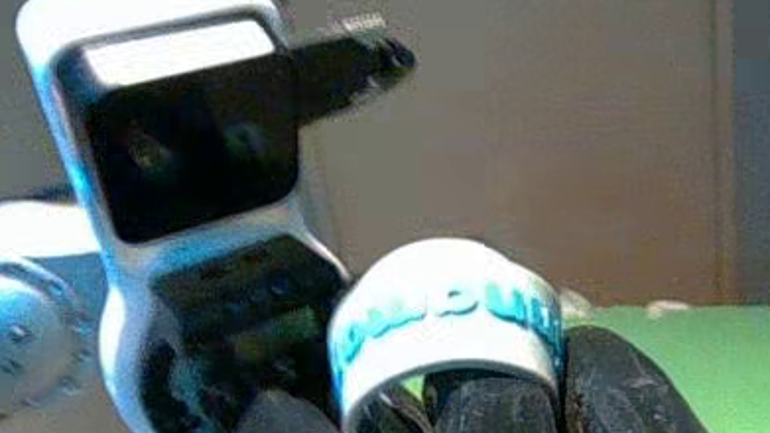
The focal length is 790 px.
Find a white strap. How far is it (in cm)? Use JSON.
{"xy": [446, 321], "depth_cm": 8.7}
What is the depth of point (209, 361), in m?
0.156
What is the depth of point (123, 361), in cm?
17.8
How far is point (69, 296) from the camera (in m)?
0.227
